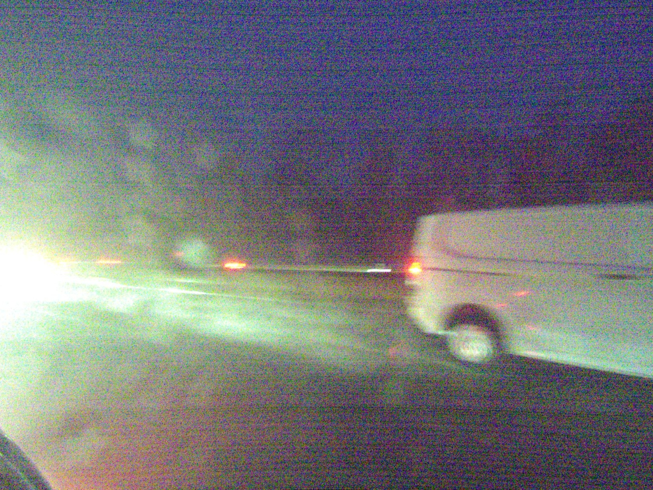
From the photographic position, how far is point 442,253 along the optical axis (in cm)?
523

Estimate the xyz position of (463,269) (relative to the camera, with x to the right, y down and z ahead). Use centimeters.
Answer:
(168, 29, 499)

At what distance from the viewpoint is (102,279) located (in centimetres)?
1956

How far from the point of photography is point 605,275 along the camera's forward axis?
4157mm

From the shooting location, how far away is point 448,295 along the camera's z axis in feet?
16.7

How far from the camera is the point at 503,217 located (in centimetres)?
486

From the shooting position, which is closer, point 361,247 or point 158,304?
point 361,247

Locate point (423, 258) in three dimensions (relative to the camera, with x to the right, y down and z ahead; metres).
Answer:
(1.30, 0.17, 5.42)

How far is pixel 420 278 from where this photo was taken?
17.5ft

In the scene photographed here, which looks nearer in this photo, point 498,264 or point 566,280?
point 566,280

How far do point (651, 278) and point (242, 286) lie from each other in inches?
429

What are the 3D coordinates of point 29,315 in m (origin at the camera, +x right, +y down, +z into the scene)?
(-7.43, 1.72, 10.22)

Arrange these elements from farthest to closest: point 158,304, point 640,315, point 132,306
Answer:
point 158,304, point 132,306, point 640,315

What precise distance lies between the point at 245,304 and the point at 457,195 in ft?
25.9

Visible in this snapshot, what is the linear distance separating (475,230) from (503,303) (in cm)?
91

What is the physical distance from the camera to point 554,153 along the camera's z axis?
4694 centimetres

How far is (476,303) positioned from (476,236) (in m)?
0.80

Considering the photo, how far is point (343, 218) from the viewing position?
6404mm

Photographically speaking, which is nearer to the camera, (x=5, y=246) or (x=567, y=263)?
(x=5, y=246)

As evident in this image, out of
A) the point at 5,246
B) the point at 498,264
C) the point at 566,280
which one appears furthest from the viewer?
the point at 498,264

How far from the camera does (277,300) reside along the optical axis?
11.8 m

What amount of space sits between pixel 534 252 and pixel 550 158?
4989 cm

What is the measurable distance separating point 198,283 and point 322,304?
20.1 feet
